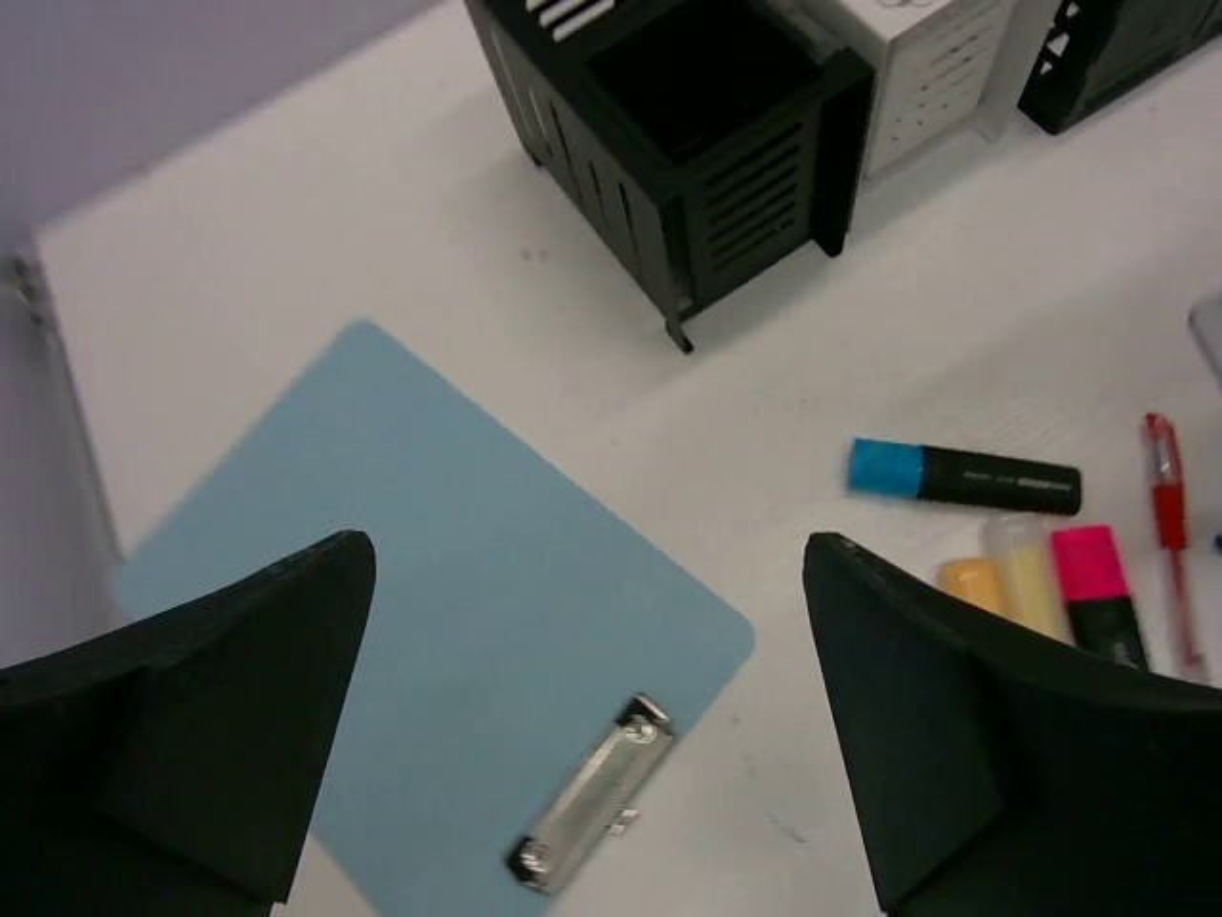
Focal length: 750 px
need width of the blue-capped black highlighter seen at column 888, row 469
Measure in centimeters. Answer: 2.4 cm
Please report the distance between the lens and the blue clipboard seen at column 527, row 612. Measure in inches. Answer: 14.9 in
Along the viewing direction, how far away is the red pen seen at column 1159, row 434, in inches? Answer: 13.7 in
